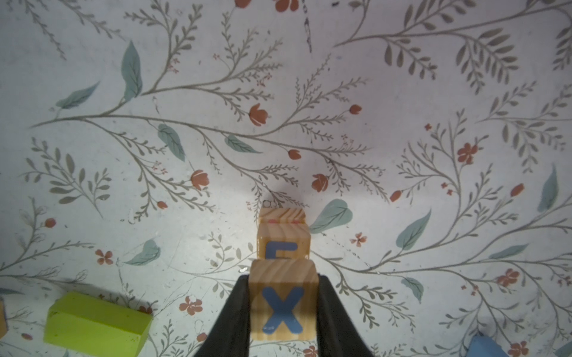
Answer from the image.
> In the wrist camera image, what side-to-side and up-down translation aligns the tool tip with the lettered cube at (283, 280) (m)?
Right: 0.001 m, up: 0.013 m
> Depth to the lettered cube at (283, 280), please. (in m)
0.083 m
